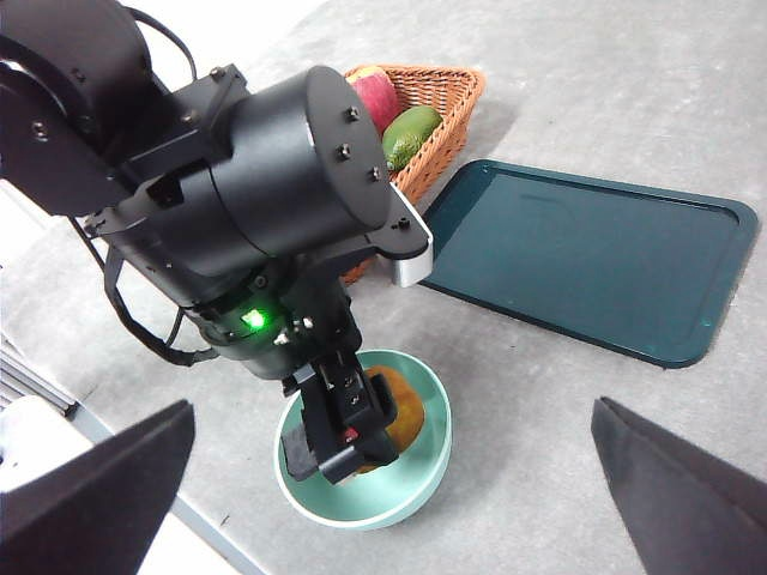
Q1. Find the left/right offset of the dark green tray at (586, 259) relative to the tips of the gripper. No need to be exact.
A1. 16 cm right

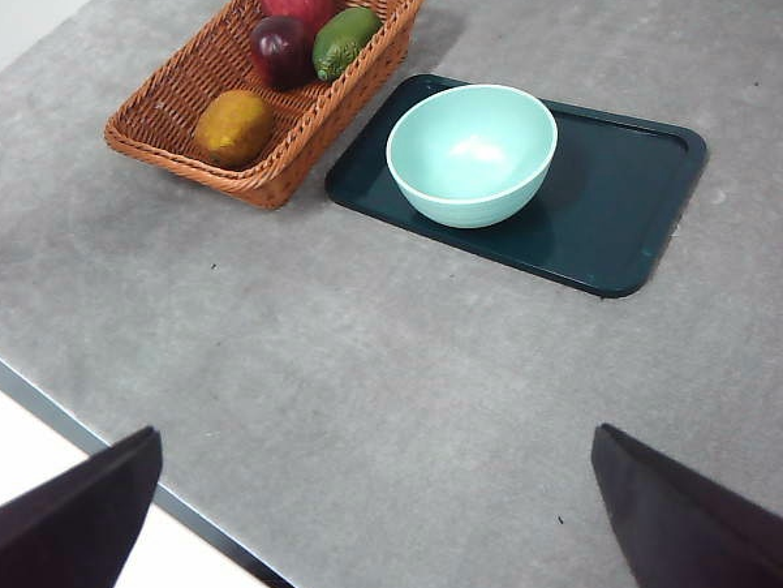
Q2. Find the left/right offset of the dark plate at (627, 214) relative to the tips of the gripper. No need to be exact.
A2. 18 cm right

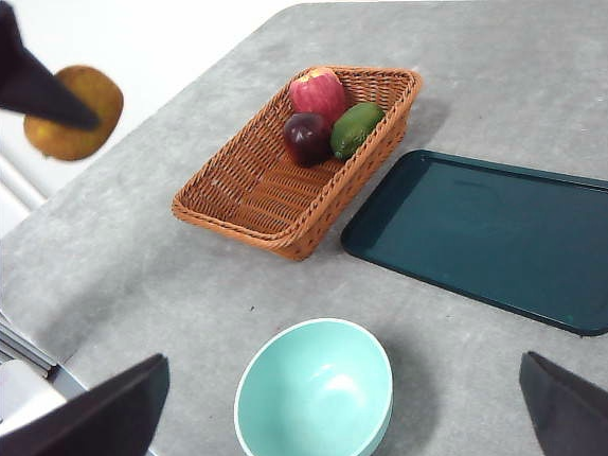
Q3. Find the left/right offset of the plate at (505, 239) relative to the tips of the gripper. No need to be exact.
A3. 15 cm right

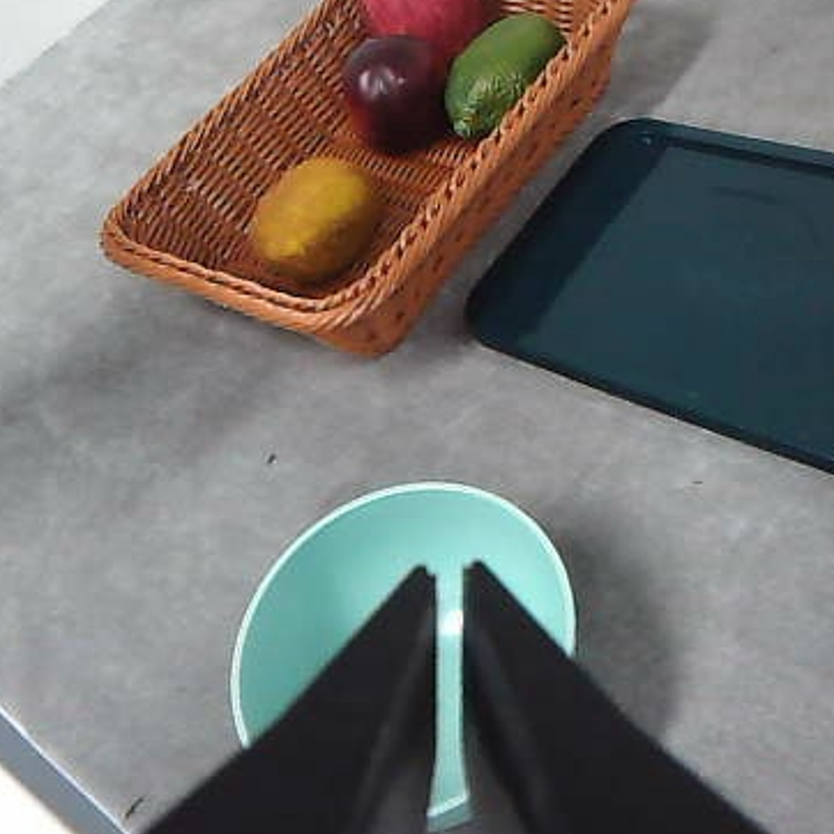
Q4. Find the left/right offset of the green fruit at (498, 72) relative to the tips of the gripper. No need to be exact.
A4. 3 cm right

